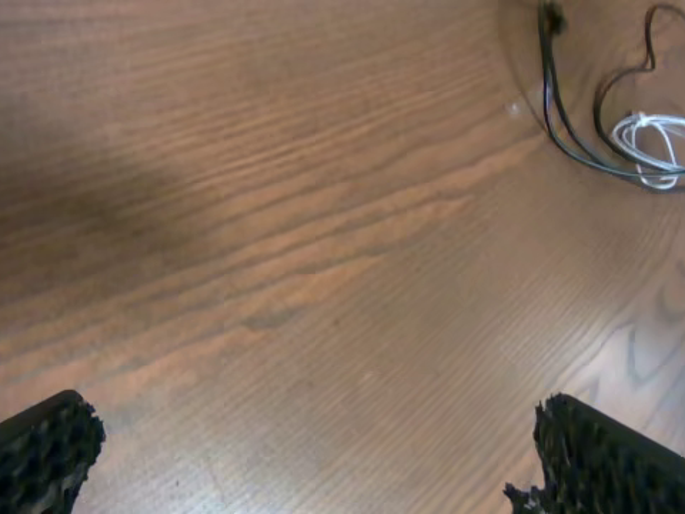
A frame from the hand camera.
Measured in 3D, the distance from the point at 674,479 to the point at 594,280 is 39cm.
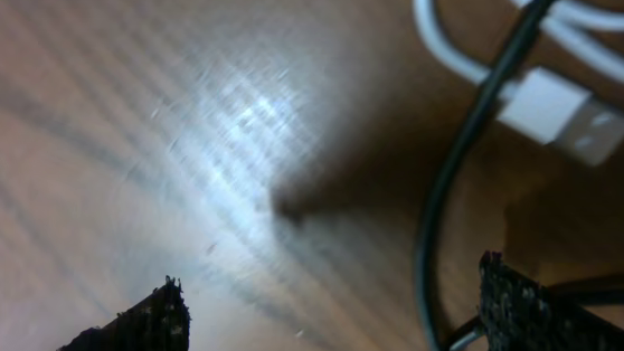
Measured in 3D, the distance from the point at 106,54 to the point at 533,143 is 13cm.
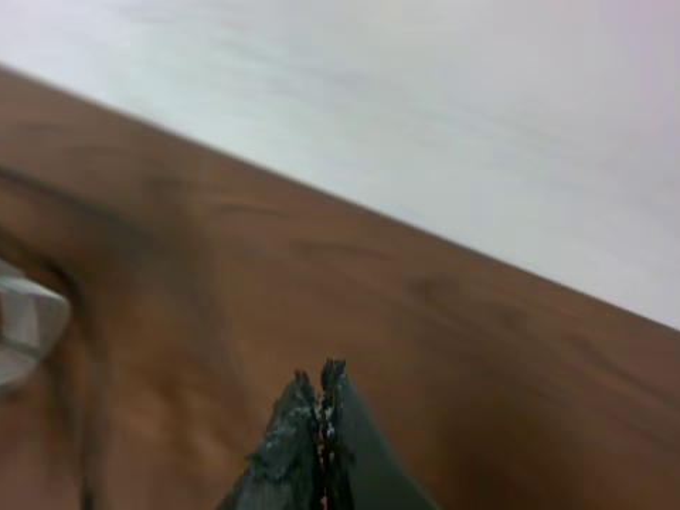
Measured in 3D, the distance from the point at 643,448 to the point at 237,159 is 52cm.
